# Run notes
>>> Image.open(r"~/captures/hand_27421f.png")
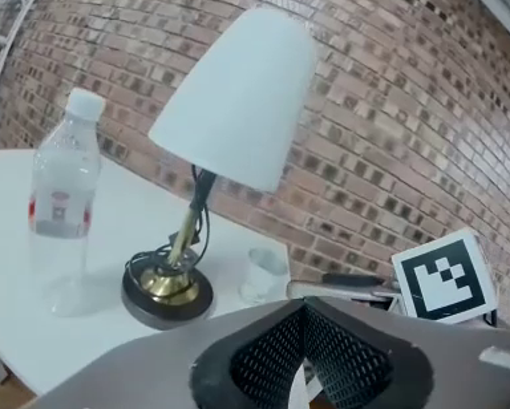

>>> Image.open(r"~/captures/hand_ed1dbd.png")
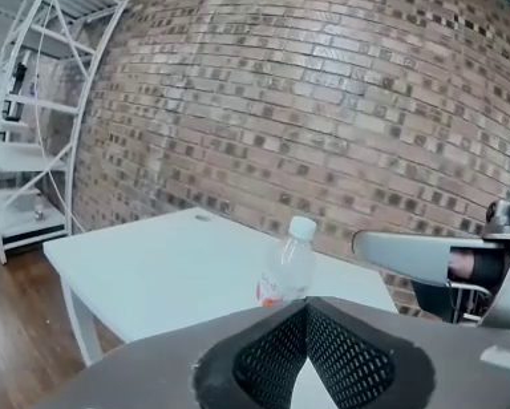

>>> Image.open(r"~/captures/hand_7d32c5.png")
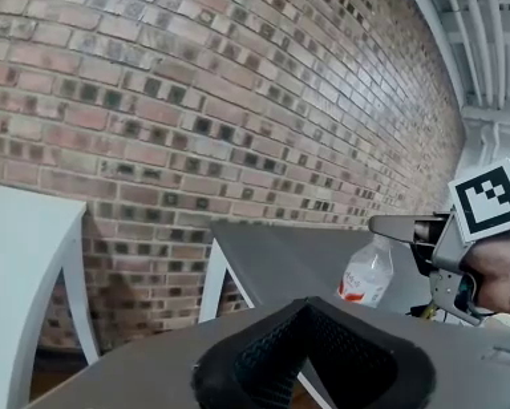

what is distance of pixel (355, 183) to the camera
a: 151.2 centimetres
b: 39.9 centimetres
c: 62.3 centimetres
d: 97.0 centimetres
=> d
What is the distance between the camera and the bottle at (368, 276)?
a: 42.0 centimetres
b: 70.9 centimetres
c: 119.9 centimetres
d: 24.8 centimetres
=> d
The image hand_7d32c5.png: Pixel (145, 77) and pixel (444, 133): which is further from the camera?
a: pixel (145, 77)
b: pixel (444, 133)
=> b
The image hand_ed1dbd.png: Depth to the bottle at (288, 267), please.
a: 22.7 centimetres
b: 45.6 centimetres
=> a
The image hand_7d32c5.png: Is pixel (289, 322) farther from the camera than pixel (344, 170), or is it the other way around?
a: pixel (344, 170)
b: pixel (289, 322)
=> a
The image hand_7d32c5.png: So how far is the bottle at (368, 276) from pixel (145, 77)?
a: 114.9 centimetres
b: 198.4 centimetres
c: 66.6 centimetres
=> c
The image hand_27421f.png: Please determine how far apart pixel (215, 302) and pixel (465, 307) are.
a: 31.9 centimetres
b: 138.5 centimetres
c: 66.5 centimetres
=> a
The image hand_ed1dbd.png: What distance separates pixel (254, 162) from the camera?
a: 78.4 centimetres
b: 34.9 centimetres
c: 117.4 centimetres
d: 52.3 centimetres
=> a
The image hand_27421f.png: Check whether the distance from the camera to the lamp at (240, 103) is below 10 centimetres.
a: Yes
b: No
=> b
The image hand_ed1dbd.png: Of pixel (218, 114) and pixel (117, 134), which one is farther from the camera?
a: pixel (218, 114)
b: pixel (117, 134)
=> b
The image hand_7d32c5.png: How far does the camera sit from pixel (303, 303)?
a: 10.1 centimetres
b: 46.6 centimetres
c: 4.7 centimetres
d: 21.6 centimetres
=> a
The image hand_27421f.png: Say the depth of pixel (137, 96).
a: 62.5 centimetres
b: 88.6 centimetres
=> a
